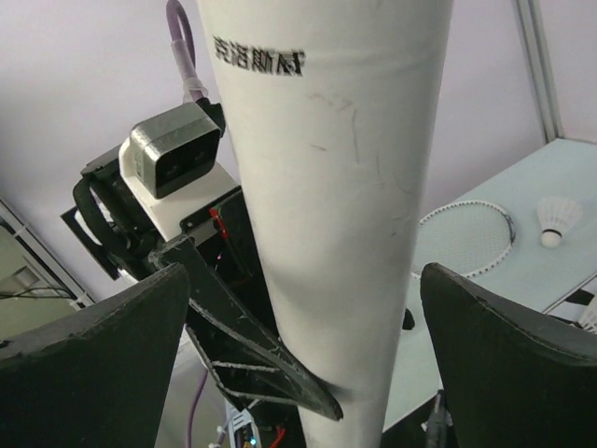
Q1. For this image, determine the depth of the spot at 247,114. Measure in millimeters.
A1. About 106 mm.

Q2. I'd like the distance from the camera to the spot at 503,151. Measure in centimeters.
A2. About 88.3 cm.

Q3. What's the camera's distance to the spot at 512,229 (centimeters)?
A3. About 67.1 cm.

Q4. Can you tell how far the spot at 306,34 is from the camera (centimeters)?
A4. About 8.4 cm.

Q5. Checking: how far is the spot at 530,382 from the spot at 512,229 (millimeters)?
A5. About 676 mm.

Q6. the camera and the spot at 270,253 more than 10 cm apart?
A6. Yep.

